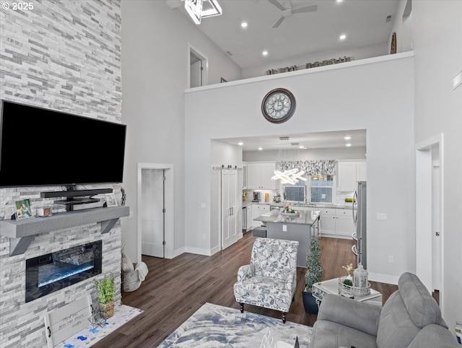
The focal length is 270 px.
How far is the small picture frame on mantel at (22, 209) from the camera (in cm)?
266.6
